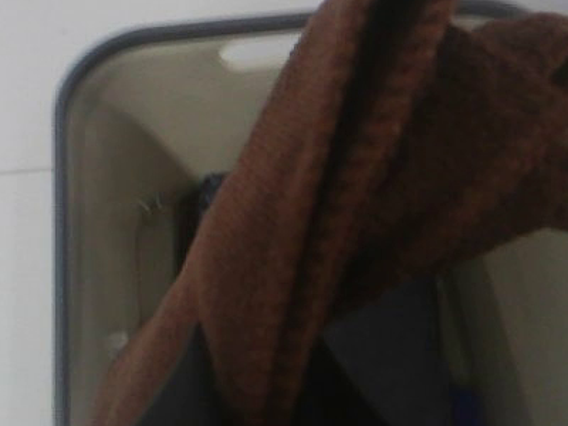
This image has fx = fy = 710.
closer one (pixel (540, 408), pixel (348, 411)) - Pixel (348, 411)
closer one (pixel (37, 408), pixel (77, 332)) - Pixel (77, 332)
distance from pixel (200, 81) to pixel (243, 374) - 0.30 m
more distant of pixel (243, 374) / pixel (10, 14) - Pixel (10, 14)
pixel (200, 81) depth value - 0.37 m
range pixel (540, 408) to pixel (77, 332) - 0.23 m
